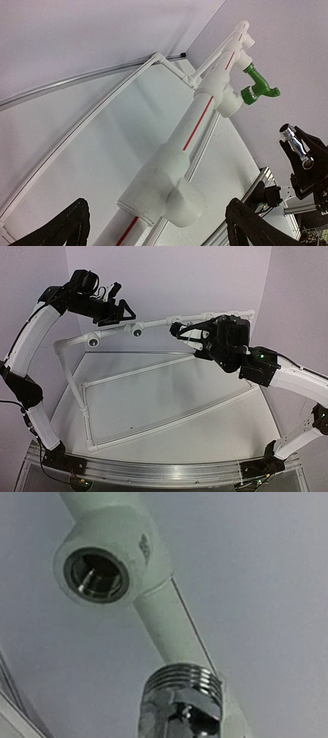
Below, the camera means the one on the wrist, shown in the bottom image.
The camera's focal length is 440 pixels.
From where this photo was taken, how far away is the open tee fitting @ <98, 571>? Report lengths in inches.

7.1

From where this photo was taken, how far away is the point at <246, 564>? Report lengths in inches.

22.2

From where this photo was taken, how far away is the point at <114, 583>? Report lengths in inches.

7.1

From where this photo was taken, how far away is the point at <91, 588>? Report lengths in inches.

7.2

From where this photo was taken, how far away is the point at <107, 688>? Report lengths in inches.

26.1

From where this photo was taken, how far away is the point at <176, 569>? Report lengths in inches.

23.1

